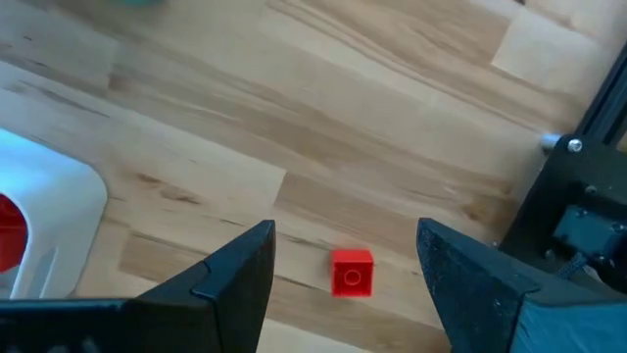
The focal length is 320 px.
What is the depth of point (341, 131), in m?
0.248
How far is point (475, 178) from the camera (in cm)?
26.1
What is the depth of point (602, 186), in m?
0.237
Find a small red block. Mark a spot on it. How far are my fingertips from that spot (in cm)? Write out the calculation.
Where the fingertips would meet: pixel (349, 232), depth: about 10.9 cm
Small red block: pixel (352, 272), depth: about 25.2 cm
Forward = object depth - fingertip depth = 25.2 - 10.9 = 14.3 cm
Right of the fingertips: about 1.6 cm
Down from the fingertips: about 5.6 cm
Total distance = sqrt(forward^2 + right^2 + down^2) = sqrt(14.3^2 + 1.6^2 + 5.6^2) = 15.4 cm
